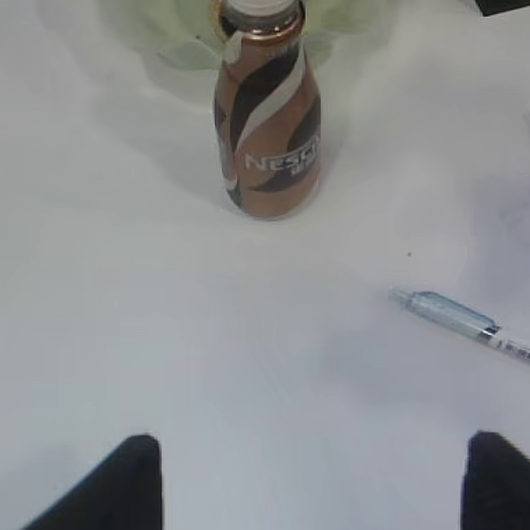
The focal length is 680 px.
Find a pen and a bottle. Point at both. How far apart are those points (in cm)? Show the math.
Pen: at (433, 307), depth ≈ 38.4 cm
Bottle: at (265, 94), depth ≈ 32.0 cm
Gap across the image ≈ 13.5 cm
Depth gap = 38.4 − 32.0 = 6.4 cm
Distance = √(gap across the image² + depth gap²) = √(13.5² + 6.4²) = 14.9 cm
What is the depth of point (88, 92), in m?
0.45
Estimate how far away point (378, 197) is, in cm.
42.1
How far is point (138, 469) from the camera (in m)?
0.10
